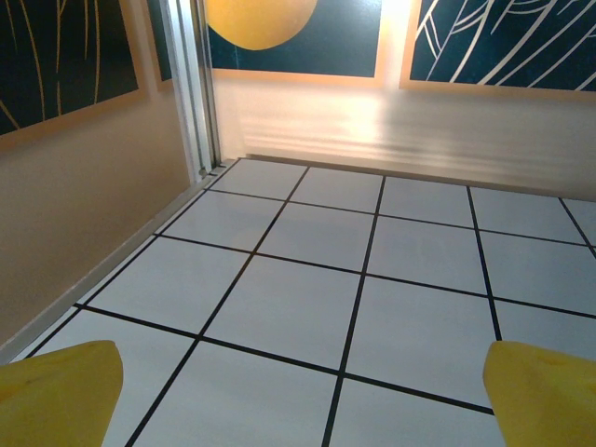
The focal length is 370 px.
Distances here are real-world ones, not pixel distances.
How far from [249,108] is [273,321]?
335 mm

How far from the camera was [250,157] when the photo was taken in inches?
21.38

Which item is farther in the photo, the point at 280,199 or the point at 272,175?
the point at 272,175

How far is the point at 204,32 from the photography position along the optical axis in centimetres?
46.5

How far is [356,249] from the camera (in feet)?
1.121

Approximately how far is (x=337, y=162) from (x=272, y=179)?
101mm

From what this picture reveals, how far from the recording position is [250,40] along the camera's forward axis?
18.18 inches

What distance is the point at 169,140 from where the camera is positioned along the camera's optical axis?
47.7 centimetres

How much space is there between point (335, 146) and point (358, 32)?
140 mm

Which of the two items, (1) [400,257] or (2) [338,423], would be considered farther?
(1) [400,257]

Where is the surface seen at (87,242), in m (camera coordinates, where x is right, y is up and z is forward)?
(-0.208, -0.017, 0.363)

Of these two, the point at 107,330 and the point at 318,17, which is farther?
the point at 318,17

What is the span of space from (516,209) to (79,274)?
45.7cm

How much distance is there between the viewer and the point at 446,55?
1.344ft

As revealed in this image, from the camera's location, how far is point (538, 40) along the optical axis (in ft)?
1.245

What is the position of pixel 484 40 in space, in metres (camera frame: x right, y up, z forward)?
(0.203, 0.199, 0.393)

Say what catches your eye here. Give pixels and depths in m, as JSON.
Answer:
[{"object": "metal post", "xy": [191, 88], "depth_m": 0.482}]

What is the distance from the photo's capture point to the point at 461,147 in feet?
1.481
